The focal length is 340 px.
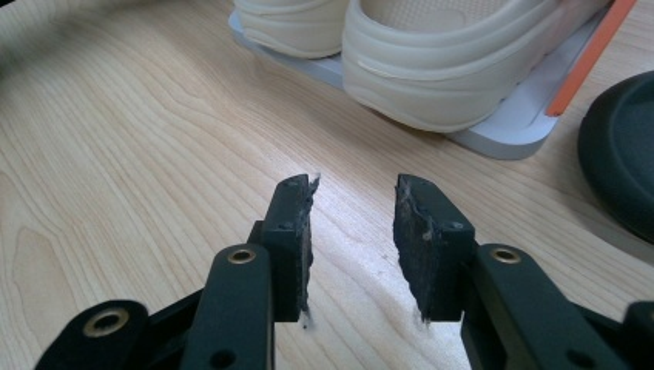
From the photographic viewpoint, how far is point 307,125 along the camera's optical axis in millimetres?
205

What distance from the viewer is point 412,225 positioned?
90 mm

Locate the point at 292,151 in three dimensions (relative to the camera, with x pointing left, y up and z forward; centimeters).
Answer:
(2.0, 1.9, 19.5)

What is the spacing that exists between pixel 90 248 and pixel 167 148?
2.79 inches

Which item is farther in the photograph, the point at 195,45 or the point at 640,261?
the point at 195,45

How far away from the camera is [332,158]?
18.9cm

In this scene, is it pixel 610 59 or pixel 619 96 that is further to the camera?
pixel 610 59

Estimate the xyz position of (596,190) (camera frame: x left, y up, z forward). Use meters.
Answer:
(-0.117, -0.002, 0.144)

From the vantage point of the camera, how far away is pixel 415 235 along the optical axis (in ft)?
0.288

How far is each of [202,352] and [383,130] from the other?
0.165m

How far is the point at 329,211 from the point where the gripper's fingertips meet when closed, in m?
0.059

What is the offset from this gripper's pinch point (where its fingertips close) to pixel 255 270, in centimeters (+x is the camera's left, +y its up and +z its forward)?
(2.3, -1.0, -4.6)

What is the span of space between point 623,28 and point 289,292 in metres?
0.271

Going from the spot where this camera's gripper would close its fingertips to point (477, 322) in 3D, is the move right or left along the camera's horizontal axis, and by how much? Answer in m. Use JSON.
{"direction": "right", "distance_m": 0.023}

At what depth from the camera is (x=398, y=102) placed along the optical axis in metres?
0.154

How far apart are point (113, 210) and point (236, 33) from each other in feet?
0.507

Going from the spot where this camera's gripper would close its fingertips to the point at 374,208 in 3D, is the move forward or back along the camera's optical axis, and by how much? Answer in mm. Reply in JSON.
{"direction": "forward", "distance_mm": 56}

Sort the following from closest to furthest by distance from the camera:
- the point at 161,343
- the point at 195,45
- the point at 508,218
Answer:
the point at 161,343
the point at 508,218
the point at 195,45

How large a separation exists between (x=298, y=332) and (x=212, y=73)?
0.193 meters

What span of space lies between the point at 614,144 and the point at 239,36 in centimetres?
23.8

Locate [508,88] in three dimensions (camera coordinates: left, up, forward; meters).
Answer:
(-0.088, 0.047, 0.162)

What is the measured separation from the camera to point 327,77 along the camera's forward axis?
0.713 ft

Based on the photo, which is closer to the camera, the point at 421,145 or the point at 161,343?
the point at 161,343

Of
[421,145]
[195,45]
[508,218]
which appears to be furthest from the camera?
[195,45]

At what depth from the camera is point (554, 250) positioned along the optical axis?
0.145 meters

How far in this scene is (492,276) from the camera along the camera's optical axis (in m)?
0.064

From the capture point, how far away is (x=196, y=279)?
0.160 metres
